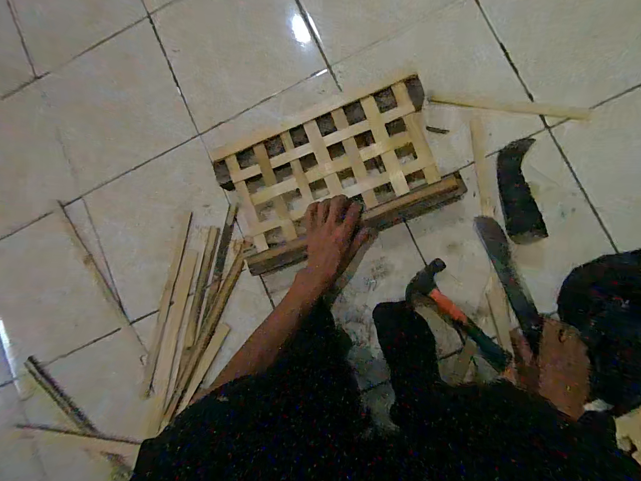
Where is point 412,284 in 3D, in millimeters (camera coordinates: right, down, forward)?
(170, 81, 551)

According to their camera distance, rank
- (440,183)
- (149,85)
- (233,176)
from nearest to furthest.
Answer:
(440,183)
(233,176)
(149,85)

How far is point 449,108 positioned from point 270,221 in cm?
39.6

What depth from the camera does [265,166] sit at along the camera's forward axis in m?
0.555

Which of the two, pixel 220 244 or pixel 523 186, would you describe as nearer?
pixel 523 186

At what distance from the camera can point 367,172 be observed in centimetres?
53.9

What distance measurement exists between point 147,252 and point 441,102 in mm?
662

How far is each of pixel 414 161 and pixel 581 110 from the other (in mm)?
306

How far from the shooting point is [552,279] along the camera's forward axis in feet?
1.665

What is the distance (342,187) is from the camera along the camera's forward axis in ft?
1.761

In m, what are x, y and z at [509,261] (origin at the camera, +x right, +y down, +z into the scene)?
(0.334, 0.037, 0.525)

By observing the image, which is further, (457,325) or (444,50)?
(444,50)

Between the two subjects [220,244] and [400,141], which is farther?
[220,244]

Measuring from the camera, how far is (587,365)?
1.429 feet

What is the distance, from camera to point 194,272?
2.020ft

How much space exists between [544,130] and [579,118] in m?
0.065

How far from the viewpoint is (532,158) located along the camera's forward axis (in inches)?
20.56

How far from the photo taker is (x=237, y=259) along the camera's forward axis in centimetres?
60.5

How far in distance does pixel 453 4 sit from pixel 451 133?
0.815 ft

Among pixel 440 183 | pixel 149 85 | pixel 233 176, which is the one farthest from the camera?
pixel 149 85

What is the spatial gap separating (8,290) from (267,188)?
0.470 m

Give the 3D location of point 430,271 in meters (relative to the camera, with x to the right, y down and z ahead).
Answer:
(0.200, 0.057, 0.542)

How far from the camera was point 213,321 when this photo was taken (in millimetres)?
601
